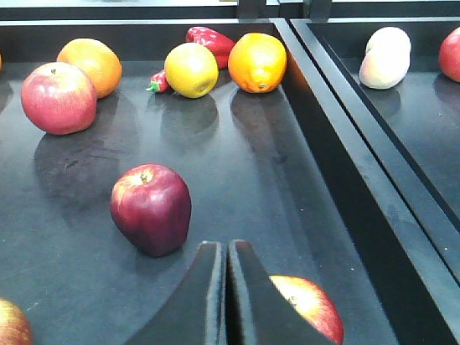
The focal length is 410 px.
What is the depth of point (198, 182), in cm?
49.8
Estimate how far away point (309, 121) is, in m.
0.561
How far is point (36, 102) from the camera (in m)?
0.524
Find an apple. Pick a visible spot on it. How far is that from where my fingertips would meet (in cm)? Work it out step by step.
Where the fingertips would meet: pixel (224, 272), depth ≈ 12.0 cm
Apple: pixel (59, 95), depth ≈ 52.6 cm
Forward = object depth - fingertip depth = 52.6 - 12.0 = 40.6 cm
Right of the fingertips ≈ -20.8 cm
Down from the fingertips ≈ -12.4 cm
Total distance = sqrt(forward^2 + right^2 + down^2) = sqrt(40.6^2 + (-20.8)^2 + (-12.4)^2) = 47.3 cm
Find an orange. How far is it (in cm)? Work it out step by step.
Position in the image: (258, 57)
Opposite edges: (257, 33), (257, 92)
Span in pixels = 92 - 33 = 59 px
Actual span ≈ 9.3 cm
Distance from the camera = focal length * actual span / span in pixels = 410 * 9.3 / 59 = 64.6 cm
